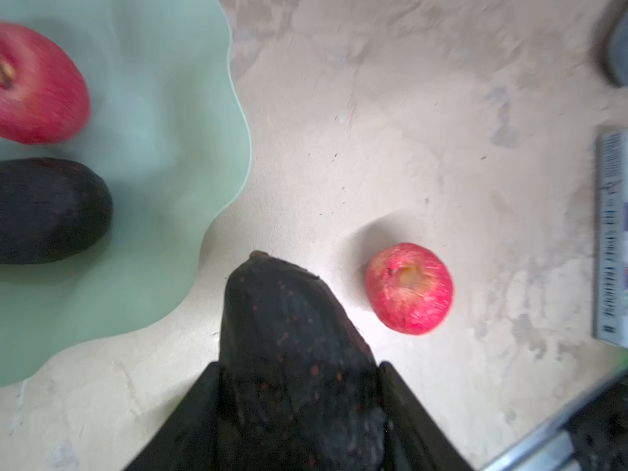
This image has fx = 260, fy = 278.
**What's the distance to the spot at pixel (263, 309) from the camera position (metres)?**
0.079 m

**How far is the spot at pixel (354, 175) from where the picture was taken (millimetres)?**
217 mm

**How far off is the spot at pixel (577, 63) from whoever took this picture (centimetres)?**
27.9 cm

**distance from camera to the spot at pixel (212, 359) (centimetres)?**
18.9 cm

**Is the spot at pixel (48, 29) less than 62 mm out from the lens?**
No

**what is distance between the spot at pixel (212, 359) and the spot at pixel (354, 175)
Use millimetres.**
169 mm

